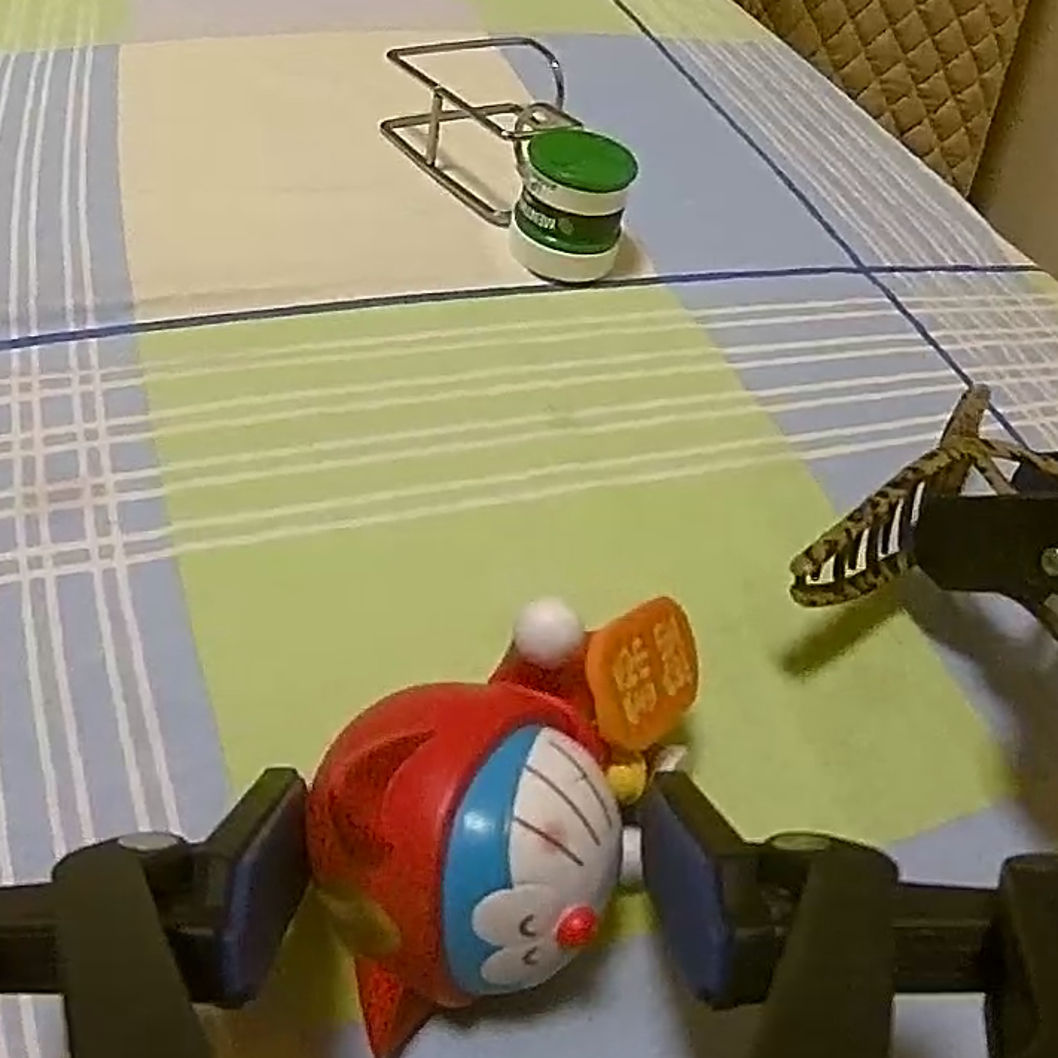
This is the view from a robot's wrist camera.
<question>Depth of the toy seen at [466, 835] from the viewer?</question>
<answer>around 130 mm</answer>
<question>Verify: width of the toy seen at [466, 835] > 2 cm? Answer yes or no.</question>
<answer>yes</answer>
